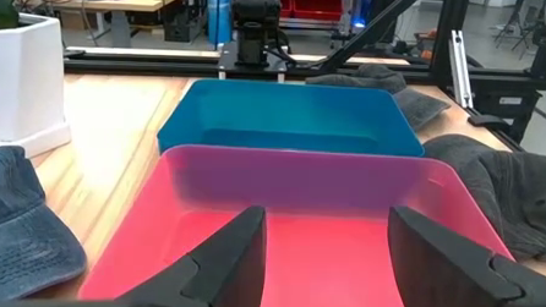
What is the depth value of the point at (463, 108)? 678 mm.
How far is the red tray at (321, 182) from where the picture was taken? 367 mm.
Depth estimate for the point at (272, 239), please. 350 mm.
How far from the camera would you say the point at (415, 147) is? 394 mm.
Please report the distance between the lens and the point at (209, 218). 372 mm.
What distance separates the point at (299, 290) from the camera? 301 mm.
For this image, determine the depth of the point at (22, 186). 349 mm.
